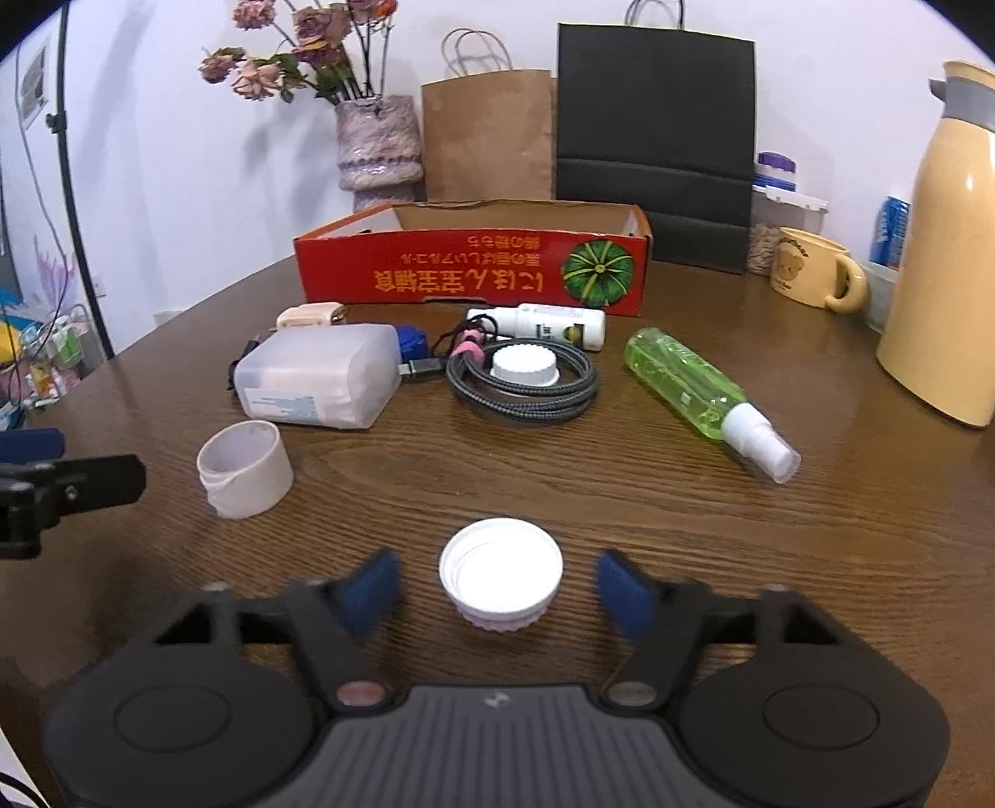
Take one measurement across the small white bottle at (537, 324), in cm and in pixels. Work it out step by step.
Actual size: about 9.3 cm
Edges: (467, 316), (605, 332)
Size in pixels = sqrt((605 - 467)^2 + (332 - 316)^2) = 139 px
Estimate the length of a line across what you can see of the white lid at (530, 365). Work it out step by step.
Actual size: about 3.8 cm
Edges: (493, 361), (557, 368)
Size in pixels = sqrt((557 - 493)^2 + (368 - 361)^2) = 64 px
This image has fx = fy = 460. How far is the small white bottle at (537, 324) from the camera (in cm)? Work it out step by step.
Distance = focal length * actual size / size in pixels = 460 * 9.3 / 139 = 30.8 cm
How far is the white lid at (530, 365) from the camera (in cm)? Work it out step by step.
Distance = focal length * actual size / size in pixels = 460 * 3.8 / 64 = 27.3 cm
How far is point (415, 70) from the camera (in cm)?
55.6
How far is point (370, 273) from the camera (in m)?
0.394
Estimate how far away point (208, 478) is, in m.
0.181
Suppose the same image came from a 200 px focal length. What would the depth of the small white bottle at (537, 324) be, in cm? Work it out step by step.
Distance = focal length * actual size / size in pixels = 200 * 9.3 / 139 = 13.4 cm
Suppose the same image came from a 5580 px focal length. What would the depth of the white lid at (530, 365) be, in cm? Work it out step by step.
Distance = focal length * actual size / size in pixels = 5580 * 3.8 / 64 = 331.3 cm
